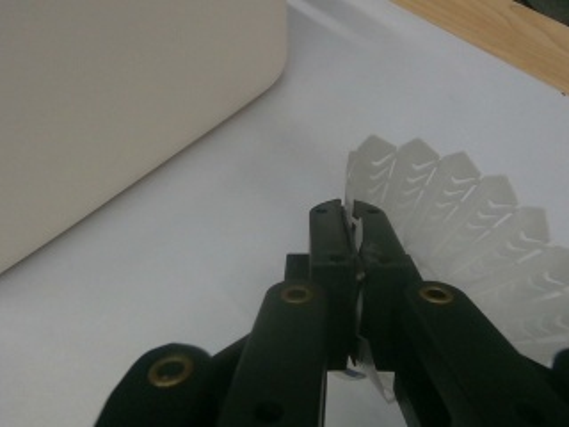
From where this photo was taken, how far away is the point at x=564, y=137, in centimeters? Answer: 22.4 cm.
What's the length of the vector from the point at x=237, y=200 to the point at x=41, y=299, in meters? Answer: 0.110 m.
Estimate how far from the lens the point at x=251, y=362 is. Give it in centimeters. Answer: 5.8 cm.
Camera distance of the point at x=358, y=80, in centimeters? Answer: 25.6 cm.
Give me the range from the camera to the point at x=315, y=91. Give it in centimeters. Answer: 25.4 cm.
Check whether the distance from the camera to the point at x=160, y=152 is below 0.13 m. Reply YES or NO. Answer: NO.
